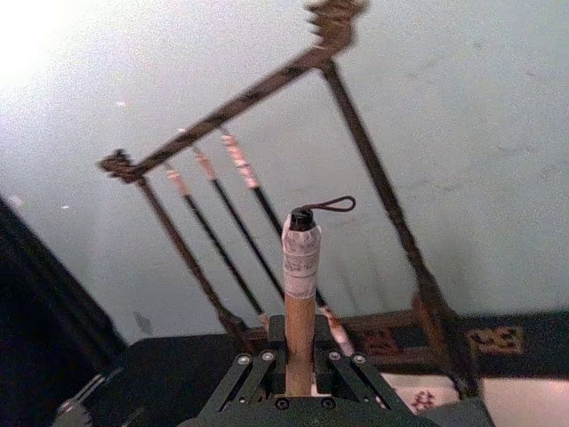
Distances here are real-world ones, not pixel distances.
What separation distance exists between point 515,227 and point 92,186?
690 mm

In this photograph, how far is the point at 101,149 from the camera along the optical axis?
0.608 m

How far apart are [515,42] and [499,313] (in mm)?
291

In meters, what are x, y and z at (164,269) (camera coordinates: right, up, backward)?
(-0.236, -0.113, -0.703)

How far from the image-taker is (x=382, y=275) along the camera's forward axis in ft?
1.501

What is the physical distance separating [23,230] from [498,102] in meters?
1.030

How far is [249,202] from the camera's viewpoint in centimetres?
50.2

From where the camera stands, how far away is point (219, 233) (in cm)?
57.0

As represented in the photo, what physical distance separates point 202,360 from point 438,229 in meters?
0.488

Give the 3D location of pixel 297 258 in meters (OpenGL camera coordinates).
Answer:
(0.005, -0.015, -0.121)

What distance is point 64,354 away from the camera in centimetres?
88.7

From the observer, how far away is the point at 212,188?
52.6 cm

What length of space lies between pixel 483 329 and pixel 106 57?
606 mm

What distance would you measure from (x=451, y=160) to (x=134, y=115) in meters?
0.443

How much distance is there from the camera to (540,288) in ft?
1.212

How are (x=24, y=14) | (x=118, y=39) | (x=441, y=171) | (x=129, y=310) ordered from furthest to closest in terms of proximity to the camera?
(x=129, y=310)
(x=24, y=14)
(x=118, y=39)
(x=441, y=171)

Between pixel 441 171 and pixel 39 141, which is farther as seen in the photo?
pixel 39 141

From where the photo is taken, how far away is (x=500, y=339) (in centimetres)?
36.7

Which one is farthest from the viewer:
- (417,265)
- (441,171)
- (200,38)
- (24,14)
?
(24,14)

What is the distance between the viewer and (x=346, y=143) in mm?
391

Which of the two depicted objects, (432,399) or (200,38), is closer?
(432,399)

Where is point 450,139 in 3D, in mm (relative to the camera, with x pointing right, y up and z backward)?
(164, 73, -339)
